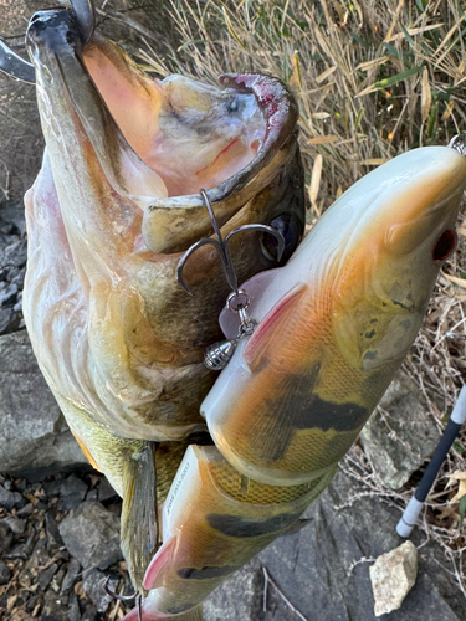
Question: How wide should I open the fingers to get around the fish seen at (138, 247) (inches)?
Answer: 4.4

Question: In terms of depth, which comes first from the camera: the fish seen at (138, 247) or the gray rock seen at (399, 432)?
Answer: fish

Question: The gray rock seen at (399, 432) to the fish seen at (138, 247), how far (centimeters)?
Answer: 63.6

